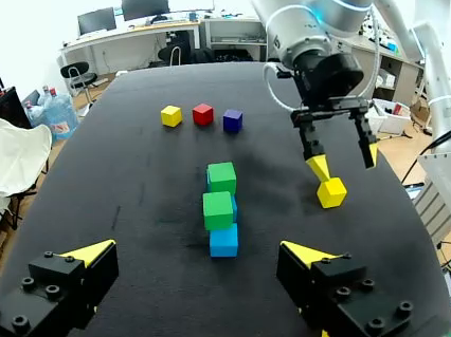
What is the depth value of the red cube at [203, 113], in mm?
431 millimetres
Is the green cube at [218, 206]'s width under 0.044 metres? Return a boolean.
True
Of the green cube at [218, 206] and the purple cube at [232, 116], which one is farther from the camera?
The purple cube
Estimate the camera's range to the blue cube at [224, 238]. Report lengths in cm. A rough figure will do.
23 centimetres
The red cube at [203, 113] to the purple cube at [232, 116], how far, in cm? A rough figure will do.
6 centimetres
